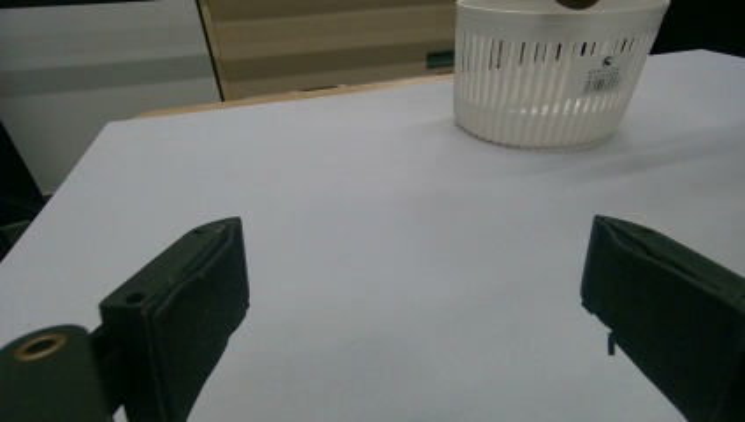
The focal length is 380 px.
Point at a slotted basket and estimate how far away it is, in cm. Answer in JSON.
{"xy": [554, 74], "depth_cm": 27.0}
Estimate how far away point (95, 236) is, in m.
0.232
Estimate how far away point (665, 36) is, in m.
0.931
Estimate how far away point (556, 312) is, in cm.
17.3
